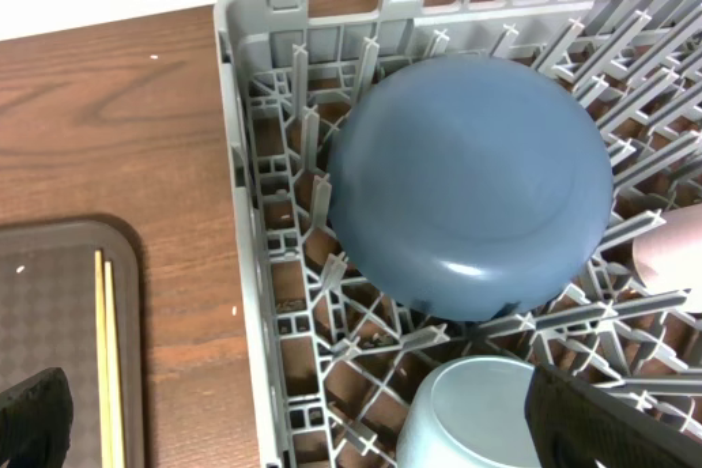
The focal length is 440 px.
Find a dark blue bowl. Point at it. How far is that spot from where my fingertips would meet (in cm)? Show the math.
Where the fingertips would meet: at (301, 405), depth ≈ 9.5 cm
Dark blue bowl: at (471, 169), depth ≈ 28.0 cm
Forward = object depth − fingertip depth = 28.0 − 9.5 = 18.5 cm
Right of the fingertips ≈ 10.8 cm
Down from the fingertips ≈ -8.2 cm
Distance = √(forward² + right² + down²) = √(18.5² + 10.8² + (-8.2)²) = 22.9 cm
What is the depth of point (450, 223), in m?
0.272
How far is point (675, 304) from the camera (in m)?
0.322
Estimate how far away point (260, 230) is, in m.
0.323
